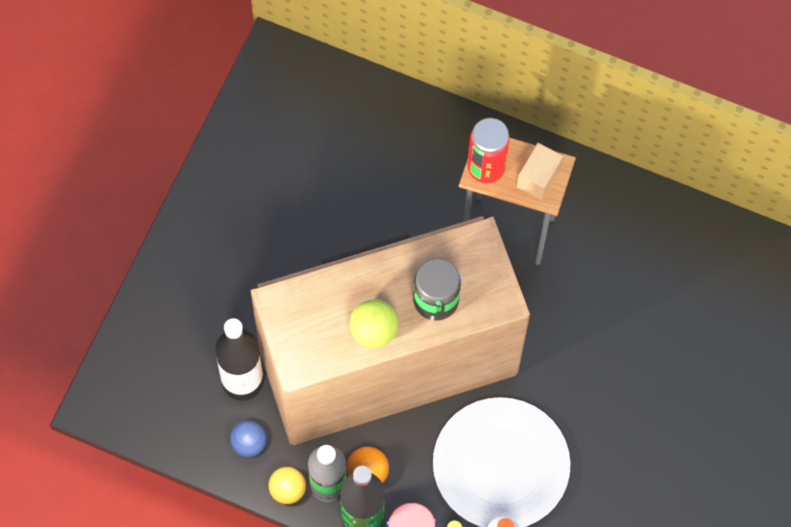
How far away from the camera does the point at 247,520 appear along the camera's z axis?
15.152ft

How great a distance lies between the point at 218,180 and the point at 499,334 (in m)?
0.707

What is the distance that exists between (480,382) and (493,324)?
0.296 m

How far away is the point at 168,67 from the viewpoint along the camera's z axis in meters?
4.993

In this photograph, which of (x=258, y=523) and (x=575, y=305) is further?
(x=258, y=523)

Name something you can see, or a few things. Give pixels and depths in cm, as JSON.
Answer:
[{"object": "jar", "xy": [437, 289], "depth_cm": 364.6}, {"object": "bottle", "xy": [362, 499], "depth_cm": 372.8}]

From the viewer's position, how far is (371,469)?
12.815 feet

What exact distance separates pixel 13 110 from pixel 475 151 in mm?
1554

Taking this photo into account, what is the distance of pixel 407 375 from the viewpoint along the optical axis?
3.829 metres

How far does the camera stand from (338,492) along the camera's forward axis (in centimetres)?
391.2

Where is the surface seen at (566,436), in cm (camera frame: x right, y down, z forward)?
(31.2, 31.6, 400.3)

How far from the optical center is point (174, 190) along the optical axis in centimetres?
416.9

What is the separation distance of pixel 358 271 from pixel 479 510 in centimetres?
51.0

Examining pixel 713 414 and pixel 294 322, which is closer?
pixel 294 322

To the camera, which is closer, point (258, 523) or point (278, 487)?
point (278, 487)

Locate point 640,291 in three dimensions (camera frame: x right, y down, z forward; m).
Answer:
(0.459, 0.053, 4.106)

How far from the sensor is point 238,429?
393.8cm

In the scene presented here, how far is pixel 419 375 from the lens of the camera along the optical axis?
12.639 feet
